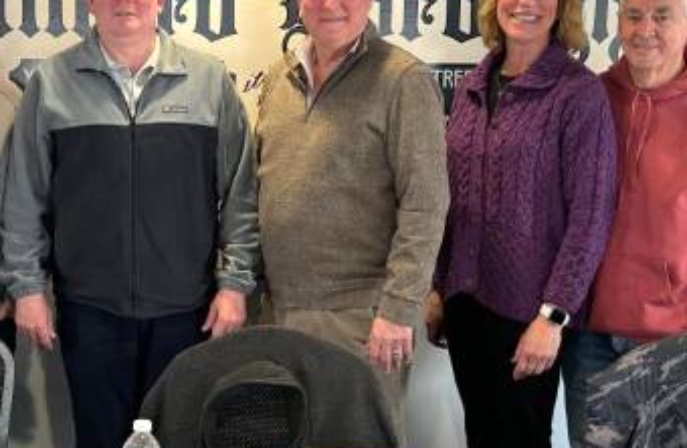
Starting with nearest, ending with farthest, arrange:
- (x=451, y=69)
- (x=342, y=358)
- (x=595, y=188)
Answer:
(x=342, y=358)
(x=595, y=188)
(x=451, y=69)

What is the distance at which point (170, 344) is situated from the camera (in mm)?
2971

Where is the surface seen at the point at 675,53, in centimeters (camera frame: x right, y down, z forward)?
(86, -44, 304)

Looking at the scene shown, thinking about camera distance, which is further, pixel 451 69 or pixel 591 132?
pixel 451 69

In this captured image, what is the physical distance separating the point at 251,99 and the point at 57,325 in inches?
34.9

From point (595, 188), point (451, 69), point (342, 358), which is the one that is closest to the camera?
point (342, 358)

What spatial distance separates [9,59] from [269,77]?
2.55 feet

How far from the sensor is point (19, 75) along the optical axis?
326 cm

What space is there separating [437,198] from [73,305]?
99cm

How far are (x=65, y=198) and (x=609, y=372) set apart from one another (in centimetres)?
141

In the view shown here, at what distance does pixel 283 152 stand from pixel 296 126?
76mm

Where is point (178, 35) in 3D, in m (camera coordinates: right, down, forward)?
(-0.49, -0.56, 3.36)

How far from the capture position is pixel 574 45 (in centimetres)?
313

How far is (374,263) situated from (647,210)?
703 millimetres

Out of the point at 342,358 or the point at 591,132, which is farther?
the point at 591,132

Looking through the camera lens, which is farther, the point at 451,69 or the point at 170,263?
the point at 451,69

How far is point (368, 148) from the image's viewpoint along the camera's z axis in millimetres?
2925

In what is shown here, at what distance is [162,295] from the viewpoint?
2925mm

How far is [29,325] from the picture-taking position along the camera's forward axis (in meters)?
2.91

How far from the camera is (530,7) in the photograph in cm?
309

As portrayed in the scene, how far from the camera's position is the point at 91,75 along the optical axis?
2.92 meters

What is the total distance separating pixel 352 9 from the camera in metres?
2.96

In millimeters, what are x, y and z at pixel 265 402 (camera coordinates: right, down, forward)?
(-153, 353, 2235)
